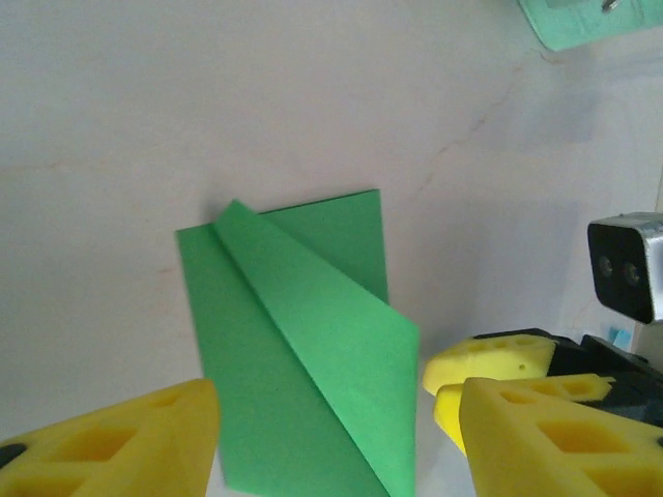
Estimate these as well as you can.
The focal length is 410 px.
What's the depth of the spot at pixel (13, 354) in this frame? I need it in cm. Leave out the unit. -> 10.6
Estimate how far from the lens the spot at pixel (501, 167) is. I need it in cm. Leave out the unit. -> 27.2
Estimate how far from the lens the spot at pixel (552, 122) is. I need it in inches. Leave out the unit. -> 12.6
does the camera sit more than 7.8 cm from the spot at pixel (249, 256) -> yes
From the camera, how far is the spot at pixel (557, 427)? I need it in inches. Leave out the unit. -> 2.8
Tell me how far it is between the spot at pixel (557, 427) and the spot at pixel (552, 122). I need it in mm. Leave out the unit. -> 313
